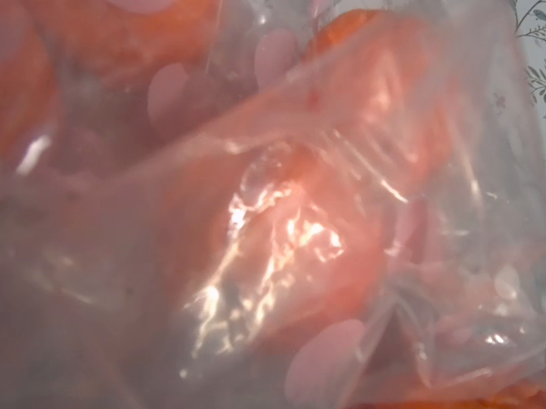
- Which is closest to the camera between the point at (x=535, y=147) and the point at (x=536, y=57)?
- the point at (x=535, y=147)
- What's the camera depth reading for the point at (x=11, y=50)?
- around 3 in
- I want to know how far the point at (x=5, y=63) is from the camera.
- around 3 in
- Report the point-to-point distance between the point at (x=536, y=57) and the point at (x=5, y=63).
- around 12 in
- Estimate, in the real 3D scene, the distance from the point at (x=535, y=147) to the point at (x=11, y=50).
- around 10 in
